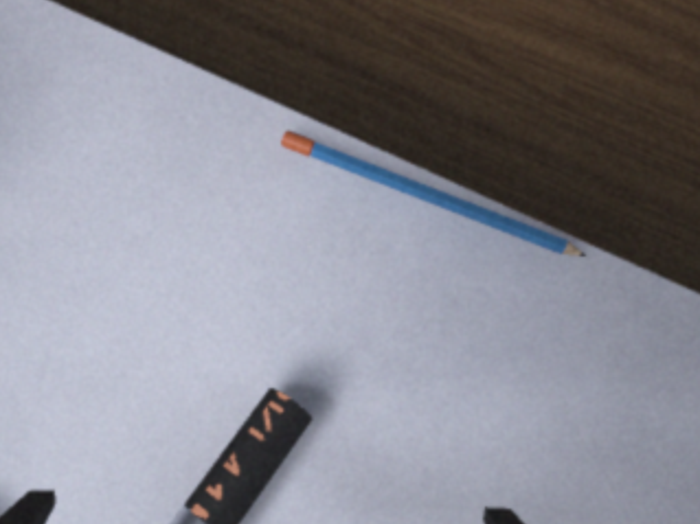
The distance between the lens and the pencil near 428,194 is 289 millimetres.
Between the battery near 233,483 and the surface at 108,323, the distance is 86 millimetres.
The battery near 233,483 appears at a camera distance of 218 millimetres.
